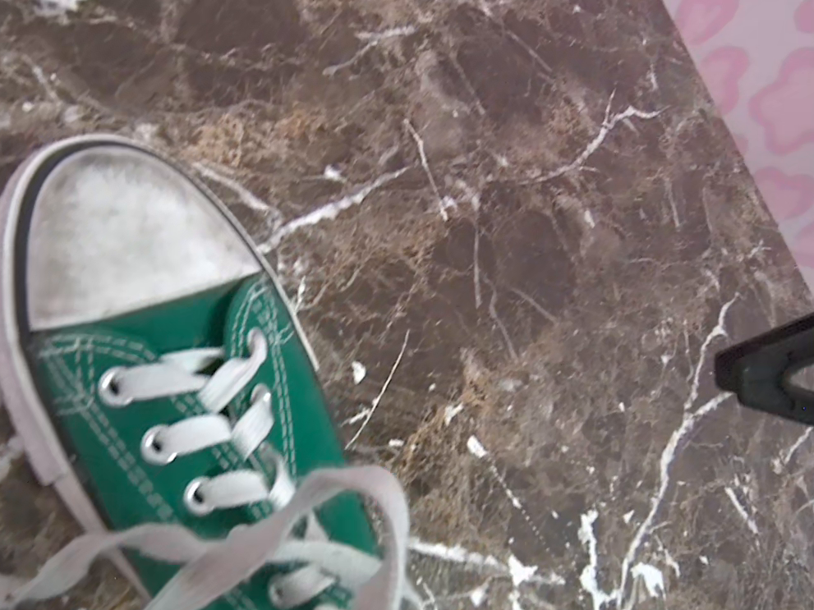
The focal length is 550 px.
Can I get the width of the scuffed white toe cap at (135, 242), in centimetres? About 5.5 centimetres, judging by the image.
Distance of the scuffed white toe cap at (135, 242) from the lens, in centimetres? 15.9 centimetres from the camera.
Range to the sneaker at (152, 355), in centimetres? Maybe 15.2 centimetres.
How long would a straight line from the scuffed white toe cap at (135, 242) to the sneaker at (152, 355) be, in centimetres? Just about 3.2 centimetres.
